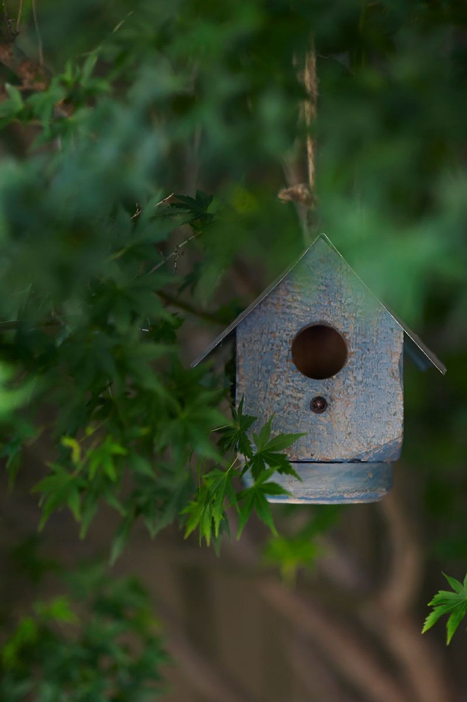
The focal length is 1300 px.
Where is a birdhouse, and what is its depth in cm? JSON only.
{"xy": [327, 378], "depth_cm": 79.8}
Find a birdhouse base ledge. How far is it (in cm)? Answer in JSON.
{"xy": [333, 483], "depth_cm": 75.8}
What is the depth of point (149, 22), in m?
0.926
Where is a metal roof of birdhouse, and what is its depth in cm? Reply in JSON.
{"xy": [410, 337], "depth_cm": 76.2}
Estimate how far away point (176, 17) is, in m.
0.914
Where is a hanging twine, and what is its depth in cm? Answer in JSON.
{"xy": [310, 117], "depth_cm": 87.1}
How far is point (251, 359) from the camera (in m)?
0.766
